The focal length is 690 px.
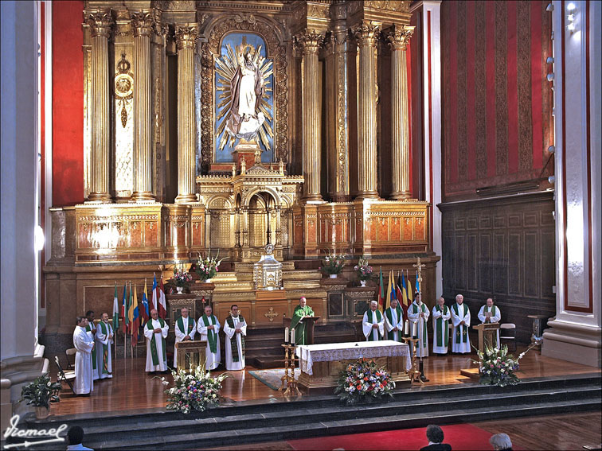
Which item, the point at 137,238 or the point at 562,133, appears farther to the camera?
the point at 137,238

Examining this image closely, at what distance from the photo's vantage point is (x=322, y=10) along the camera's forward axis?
19.3 m

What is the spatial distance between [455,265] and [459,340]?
361 cm

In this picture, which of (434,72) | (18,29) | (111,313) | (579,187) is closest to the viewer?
(18,29)

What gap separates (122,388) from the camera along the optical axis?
42.0ft

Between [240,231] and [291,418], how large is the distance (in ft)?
28.2

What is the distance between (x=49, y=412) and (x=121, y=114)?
9282mm

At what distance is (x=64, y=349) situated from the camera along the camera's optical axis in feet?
54.1

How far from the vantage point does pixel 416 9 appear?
20500 millimetres

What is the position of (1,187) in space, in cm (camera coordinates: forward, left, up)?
(1020, 446, 57)

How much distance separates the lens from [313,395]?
38.8 ft

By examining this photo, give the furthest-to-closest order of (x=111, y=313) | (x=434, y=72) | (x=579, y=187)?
(x=434, y=72) → (x=111, y=313) → (x=579, y=187)

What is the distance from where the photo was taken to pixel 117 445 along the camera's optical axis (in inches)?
391

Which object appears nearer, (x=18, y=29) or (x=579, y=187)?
(x=18, y=29)

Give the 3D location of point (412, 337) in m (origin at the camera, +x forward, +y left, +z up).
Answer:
(13.19, -2.14, -2.16)

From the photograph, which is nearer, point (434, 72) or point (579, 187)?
point (579, 187)

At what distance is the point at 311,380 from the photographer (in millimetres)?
11992

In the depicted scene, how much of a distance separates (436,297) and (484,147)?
459 centimetres

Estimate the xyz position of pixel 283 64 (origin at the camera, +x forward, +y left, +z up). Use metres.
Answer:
(20.00, 0.52, 4.69)

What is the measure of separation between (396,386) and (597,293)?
4.55m

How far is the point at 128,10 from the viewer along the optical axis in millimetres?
17750

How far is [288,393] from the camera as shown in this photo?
12.0 m

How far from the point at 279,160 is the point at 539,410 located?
10714 mm
